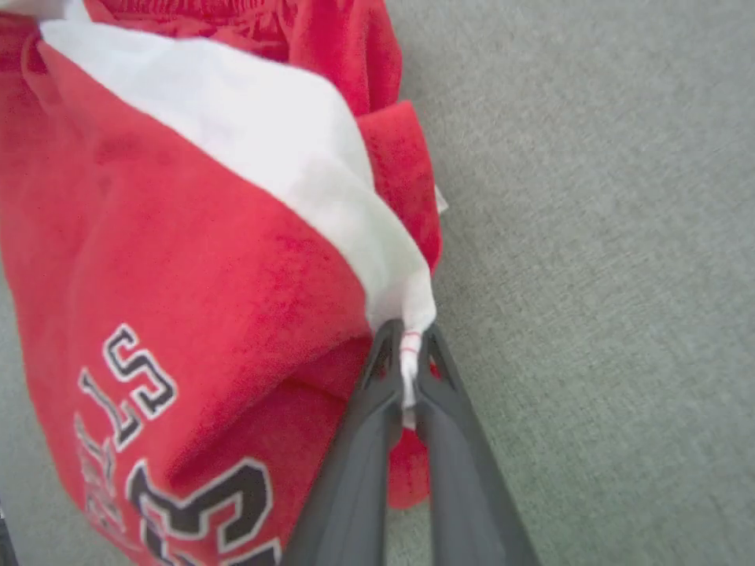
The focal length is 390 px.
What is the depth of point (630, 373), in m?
0.13
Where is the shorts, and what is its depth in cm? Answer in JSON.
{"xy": [167, 259], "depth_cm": 8.5}
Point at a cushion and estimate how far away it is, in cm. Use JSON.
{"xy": [655, 237], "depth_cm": 13.5}
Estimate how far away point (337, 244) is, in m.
0.08
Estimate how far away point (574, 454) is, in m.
0.12
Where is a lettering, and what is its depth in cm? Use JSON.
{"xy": [183, 519], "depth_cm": 7.0}
